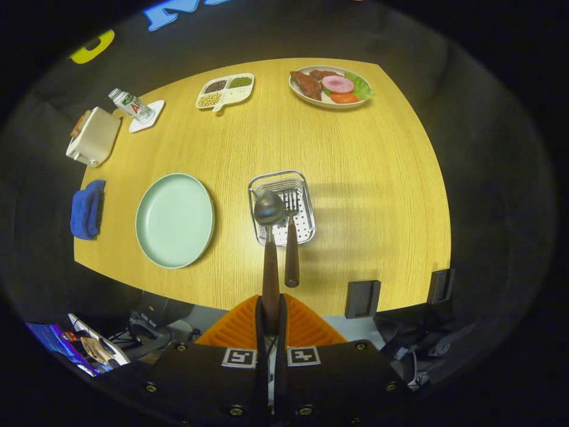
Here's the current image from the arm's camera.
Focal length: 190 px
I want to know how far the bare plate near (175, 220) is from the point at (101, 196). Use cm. 34.3
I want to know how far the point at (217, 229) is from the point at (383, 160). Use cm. 34.1
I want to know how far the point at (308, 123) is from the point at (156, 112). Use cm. 46.5
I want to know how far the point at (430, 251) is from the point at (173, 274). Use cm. 49.9
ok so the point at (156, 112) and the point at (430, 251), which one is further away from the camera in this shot point at (156, 112)
